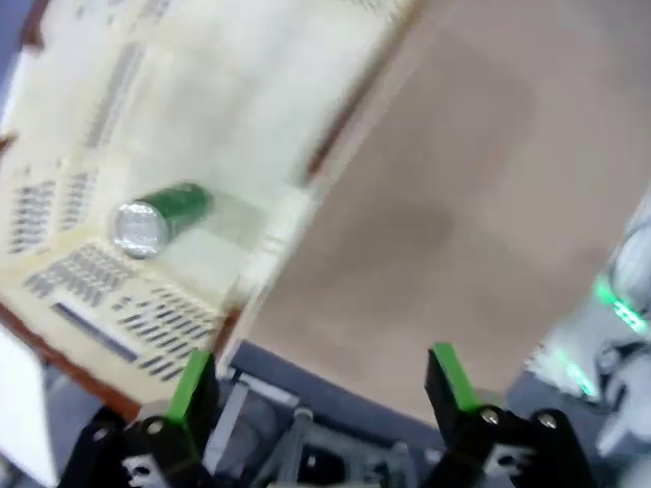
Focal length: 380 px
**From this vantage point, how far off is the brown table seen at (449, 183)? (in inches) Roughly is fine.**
About 15 in

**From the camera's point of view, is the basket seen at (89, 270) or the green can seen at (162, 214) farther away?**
The basket

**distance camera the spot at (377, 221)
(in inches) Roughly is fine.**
About 16 in

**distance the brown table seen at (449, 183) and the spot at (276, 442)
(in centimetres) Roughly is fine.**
About 164 cm

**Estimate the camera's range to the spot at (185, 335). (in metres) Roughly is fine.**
About 0.37 m

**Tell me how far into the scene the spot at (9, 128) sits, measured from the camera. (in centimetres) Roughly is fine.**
About 21 cm

